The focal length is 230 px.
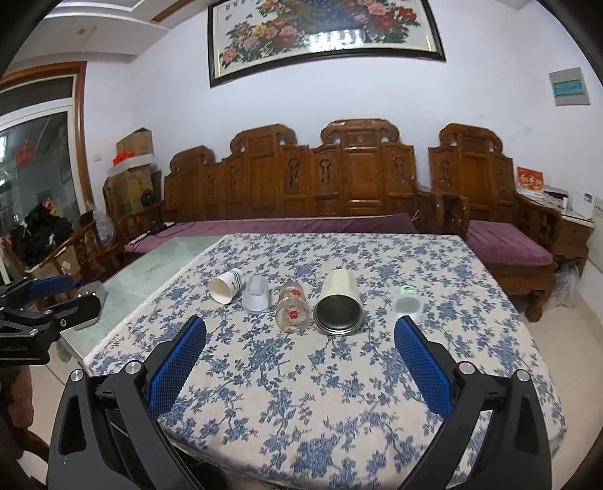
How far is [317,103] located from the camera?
1.35m

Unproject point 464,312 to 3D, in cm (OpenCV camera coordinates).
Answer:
(35.6, 12.7, 40.0)

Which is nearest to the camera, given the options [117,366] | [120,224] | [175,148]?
[117,366]

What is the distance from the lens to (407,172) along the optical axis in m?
1.31

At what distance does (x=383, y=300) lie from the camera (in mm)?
492

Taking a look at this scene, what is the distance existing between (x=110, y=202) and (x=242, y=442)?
2.25 meters

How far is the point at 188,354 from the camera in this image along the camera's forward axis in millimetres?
90

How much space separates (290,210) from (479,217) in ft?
4.34

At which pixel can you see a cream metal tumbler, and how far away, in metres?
[339,303], 0.430 metres

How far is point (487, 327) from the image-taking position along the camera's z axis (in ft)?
1.12

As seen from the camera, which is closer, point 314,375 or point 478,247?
point 314,375

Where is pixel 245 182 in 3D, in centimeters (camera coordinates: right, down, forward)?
(-40.4, -53.4, 164.2)

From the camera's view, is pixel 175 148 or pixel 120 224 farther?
pixel 175 148

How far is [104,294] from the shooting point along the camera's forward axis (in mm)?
602

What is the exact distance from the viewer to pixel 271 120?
4.847 ft

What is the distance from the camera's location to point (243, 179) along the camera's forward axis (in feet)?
5.40

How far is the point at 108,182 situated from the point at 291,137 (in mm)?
1683

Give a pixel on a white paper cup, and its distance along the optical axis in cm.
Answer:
[225, 287], 52.5 cm

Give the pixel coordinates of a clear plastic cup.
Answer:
[256, 293]

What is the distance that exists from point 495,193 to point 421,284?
1.28 metres
